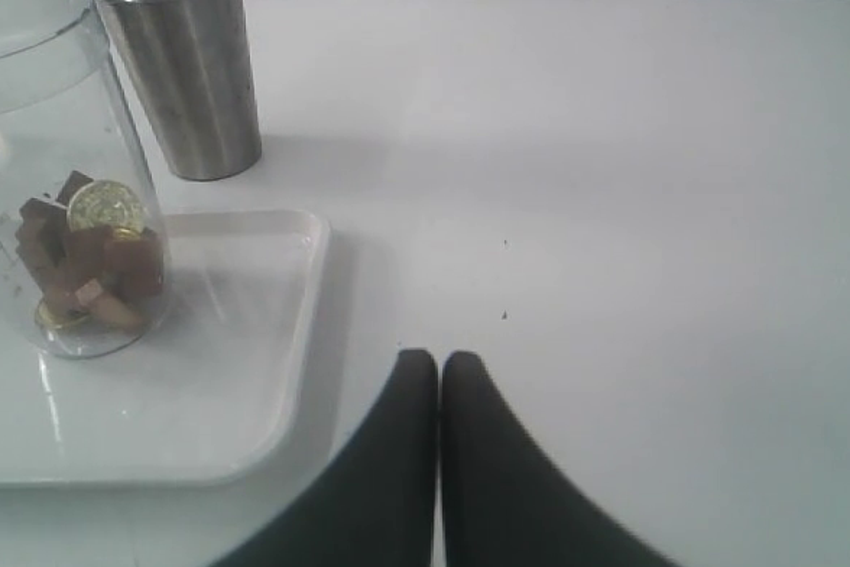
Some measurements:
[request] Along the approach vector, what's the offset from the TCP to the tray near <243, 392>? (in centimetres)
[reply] 17.9 centimetres
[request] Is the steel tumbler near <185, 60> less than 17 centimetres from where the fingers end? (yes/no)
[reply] no
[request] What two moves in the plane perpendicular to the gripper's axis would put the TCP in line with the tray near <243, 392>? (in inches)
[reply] 3.3 inches to the left; 4.2 inches down
